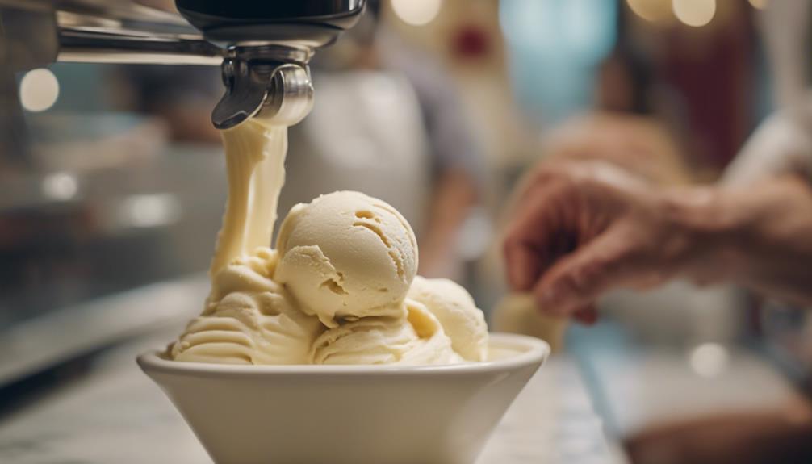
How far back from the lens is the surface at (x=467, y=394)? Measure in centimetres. Its depth is about 45.5 cm.
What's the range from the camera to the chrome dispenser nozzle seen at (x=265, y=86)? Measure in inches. It's roughly 18.3 in from the lens.
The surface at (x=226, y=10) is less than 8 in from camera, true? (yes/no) no
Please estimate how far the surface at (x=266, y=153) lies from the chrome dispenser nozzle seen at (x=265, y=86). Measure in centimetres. About 4.4 cm, straight-line.
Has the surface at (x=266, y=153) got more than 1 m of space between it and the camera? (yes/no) no
